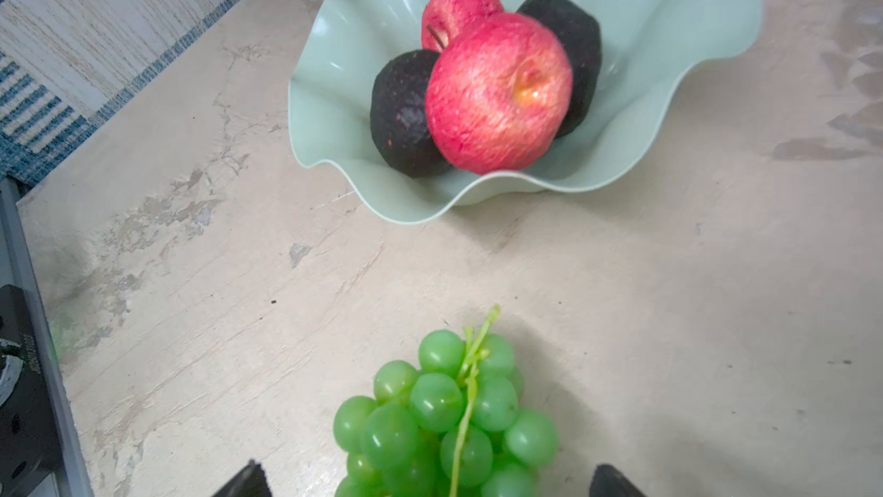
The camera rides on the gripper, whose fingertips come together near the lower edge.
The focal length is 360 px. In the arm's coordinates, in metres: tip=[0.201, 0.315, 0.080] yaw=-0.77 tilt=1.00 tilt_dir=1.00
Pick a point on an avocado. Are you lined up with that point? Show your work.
Avocado: at (400, 132)
Going straight down, the gripper lands at: (448, 492)
Error right in the image ≈ -0.015 m
Error up in the image ≈ 0.147 m
Image right, in the arm's axes = (cos(yaw), sin(yaw)) = (cos(-0.77), sin(-0.77)) = (0.718, -0.696)
Image up, in the arm's axes = (-sin(yaw), cos(yaw)) = (0.696, 0.718)
Move = error right × image right + error up × image up = -0.015 × (0.718, -0.696) + 0.147 × (0.696, 0.718) = (0.092, 0.116) m
Goal = tip + move = (0.201, 0.315) + (0.092, 0.116) = (0.293, 0.431) m
Length of the move = √(0.092² + 0.116²) = 0.148 m
Lined up (within 0.02 m)? 0.148 ≥ 0.02, so no
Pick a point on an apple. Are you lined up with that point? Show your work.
Apple: at (499, 90)
Going straight down, the gripper lands at: (448, 492)
Error right in the image ≈ 0.034 m
Error up in the image ≈ 0.120 m
Image right, in the arm's axes = (cos(yaw), sin(yaw)) = (cos(-0.77), sin(-0.77)) = (0.718, -0.696)
Image up, in the arm's axes = (-sin(yaw), cos(yaw)) = (0.696, 0.718)
Move = error right × image right + error up × image up = 0.034 × (0.718, -0.696) + 0.120 × (0.696, 0.718) = (0.108, 0.062) m
Goal = tip + move = (0.201, 0.315) + (0.108, 0.062) = (0.309, 0.377) m
Length of the move = √(0.108² + 0.062²) = 0.125 m
Lined up (within 0.02 m)? 0.125 ≥ 0.02, so no
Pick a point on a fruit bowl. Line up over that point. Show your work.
Fruit bowl: at (676, 19)
Going straight down, the gripper lands at: (448, 492)
Error right in the image ≈ 0.119 m
Error up in the image ≈ 0.179 m
Image right, in the arm's axes = (cos(yaw), sin(yaw)) = (cos(-0.77), sin(-0.77)) = (0.718, -0.696)
Image up, in the arm's axes = (-sin(yaw), cos(yaw)) = (0.696, 0.718)
Move = error right × image right + error up × image up = 0.119 × (0.718, -0.696) + 0.179 × (0.696, 0.718) = (0.210, 0.046) m
Goal = tip + move = (0.201, 0.315) + (0.210, 0.046) = (0.411, 0.361) m
Length of the move = √(0.210² + 0.046²) = 0.215 m
Lined up to begin with (within 0.02 m)? 0.215 ≥ 0.02, so no
